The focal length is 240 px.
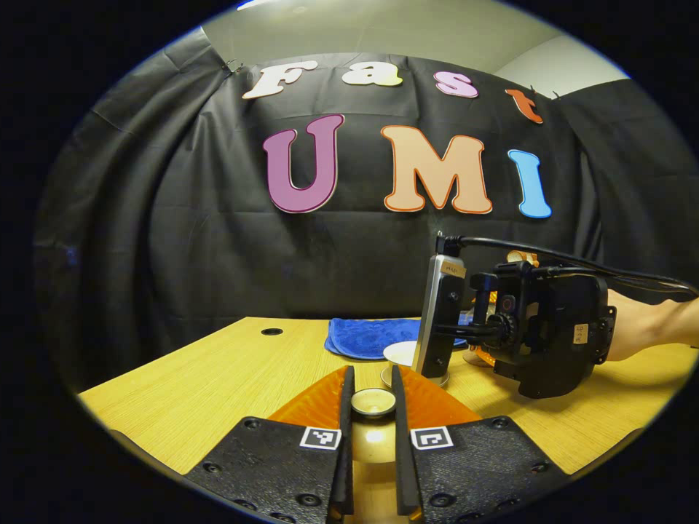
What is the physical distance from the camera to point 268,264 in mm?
643

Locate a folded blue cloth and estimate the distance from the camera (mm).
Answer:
(367, 336), 404 mm

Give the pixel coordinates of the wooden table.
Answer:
(214,378)

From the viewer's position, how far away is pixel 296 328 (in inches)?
21.96

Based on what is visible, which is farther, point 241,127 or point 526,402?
point 241,127

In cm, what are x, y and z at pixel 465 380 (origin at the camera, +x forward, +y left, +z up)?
(24.6, -15.2, -18.2)

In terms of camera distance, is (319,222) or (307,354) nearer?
(307,354)

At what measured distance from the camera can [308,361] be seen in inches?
13.90

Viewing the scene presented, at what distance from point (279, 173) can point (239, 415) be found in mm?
669

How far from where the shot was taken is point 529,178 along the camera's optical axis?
0.59 meters

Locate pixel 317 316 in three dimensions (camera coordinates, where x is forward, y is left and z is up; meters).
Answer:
(0.646, 0.095, -0.177)

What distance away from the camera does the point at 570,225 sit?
22.39 inches

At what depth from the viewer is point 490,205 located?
23.54 inches

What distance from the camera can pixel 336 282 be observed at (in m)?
0.64

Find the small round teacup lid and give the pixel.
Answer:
(373, 402)

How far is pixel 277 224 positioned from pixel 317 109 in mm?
475

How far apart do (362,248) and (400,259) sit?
0.356ft

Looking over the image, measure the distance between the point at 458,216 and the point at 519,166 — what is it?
363 millimetres

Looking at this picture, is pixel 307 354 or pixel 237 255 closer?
pixel 307 354

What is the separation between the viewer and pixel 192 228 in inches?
23.75
